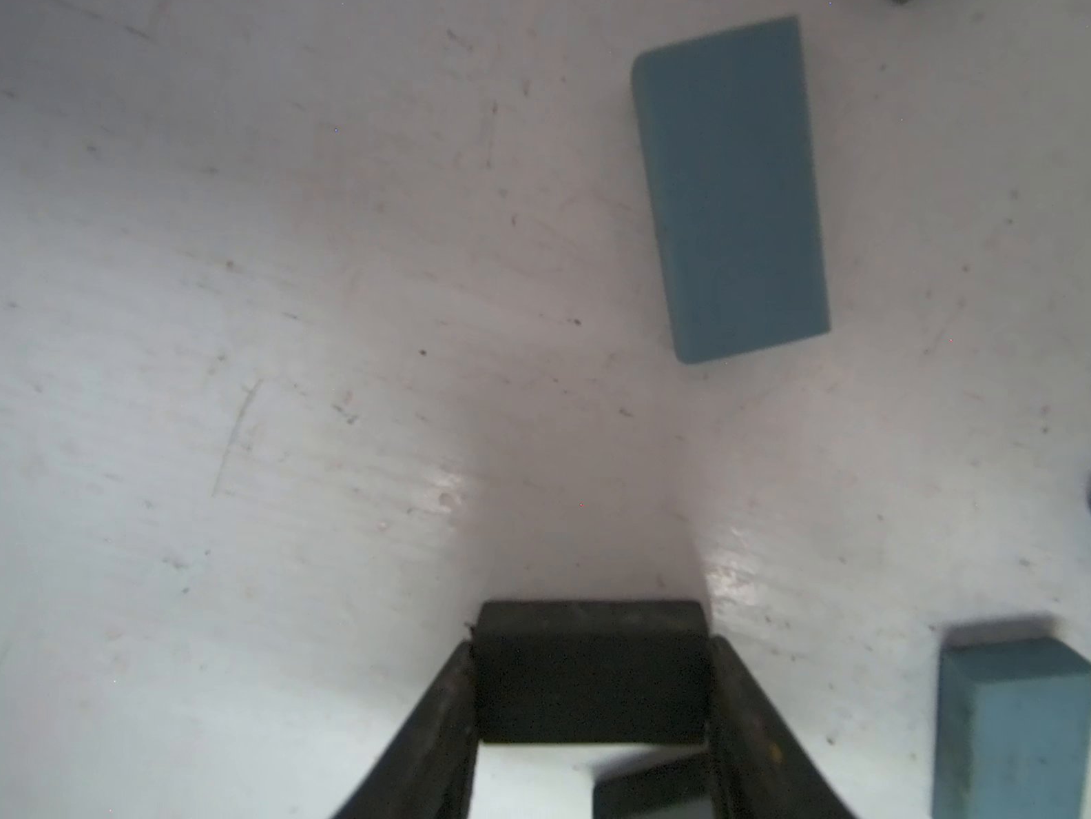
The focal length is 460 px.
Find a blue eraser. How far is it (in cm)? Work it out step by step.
Location: (720, 87)
Opposite edges: (651, 204), (812, 178)
Apparent span = sqrt((812 - 651)^2 + (204 - 178)^2) = 163 px
Physical span: about 2.5 cm
Depth = focal length * physical span / apparent span = 460 * 2.5 / 163 = 7.1 cm
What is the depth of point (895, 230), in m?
0.081
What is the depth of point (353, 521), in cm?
9.2
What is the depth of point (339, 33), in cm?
7.5
